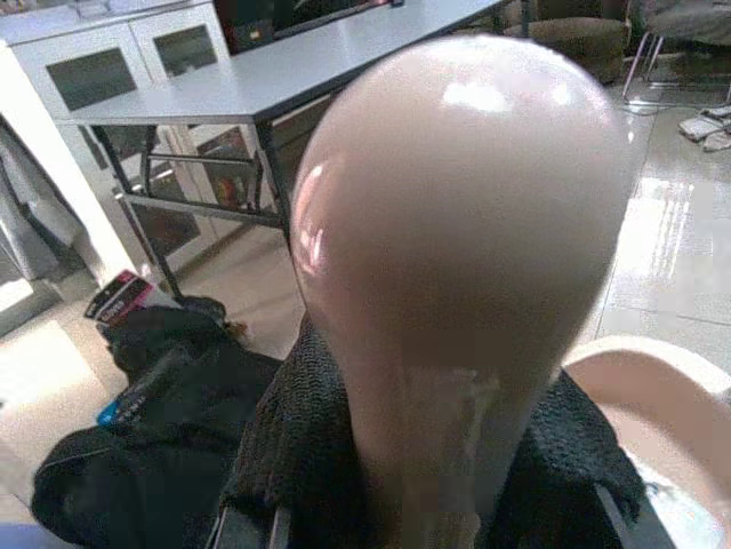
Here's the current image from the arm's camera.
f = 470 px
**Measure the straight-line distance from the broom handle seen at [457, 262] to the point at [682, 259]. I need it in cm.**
140.4 cm.

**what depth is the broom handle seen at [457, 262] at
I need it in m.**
0.057 m.

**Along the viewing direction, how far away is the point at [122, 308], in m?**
0.952 m.

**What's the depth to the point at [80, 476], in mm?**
607 mm.

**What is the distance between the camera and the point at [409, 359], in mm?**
65 mm.

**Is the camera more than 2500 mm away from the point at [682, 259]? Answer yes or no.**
No.

